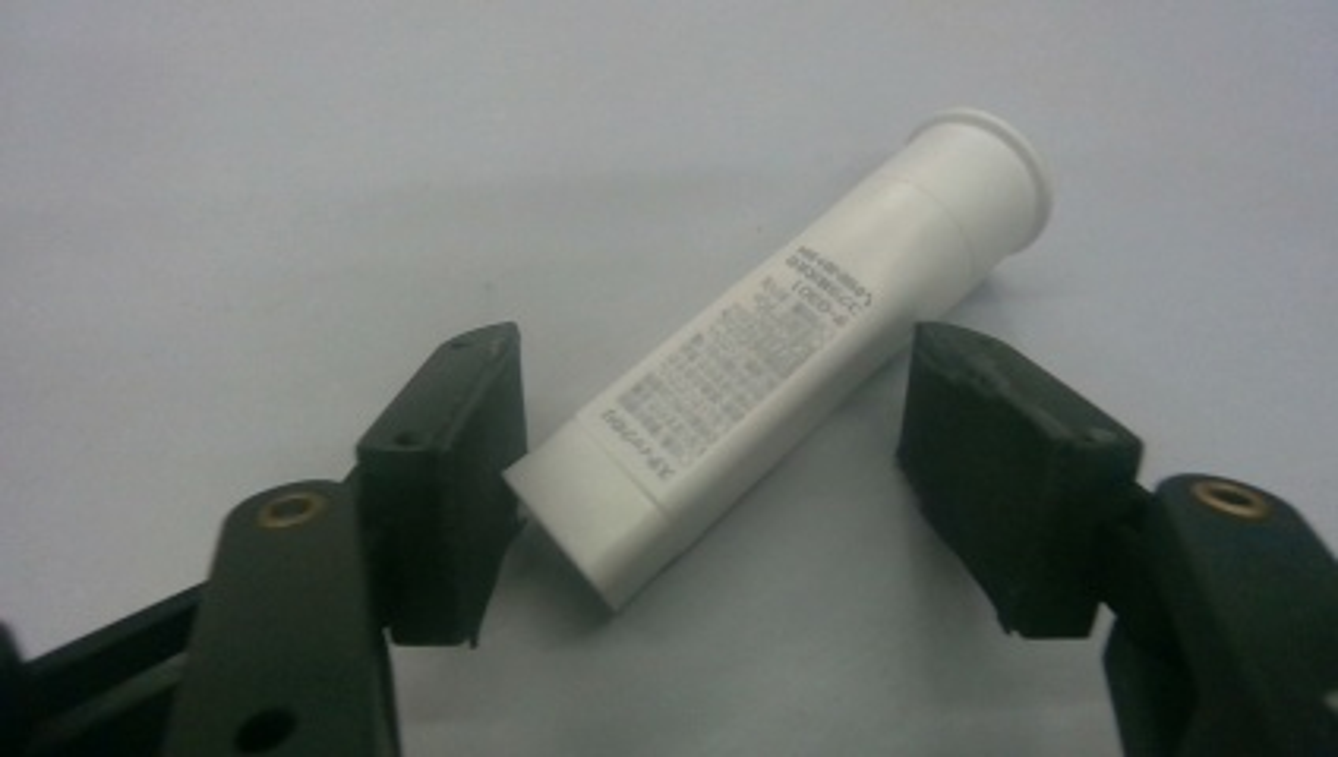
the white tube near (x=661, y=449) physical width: 2.0 cm
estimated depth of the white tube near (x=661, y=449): 8.3 cm
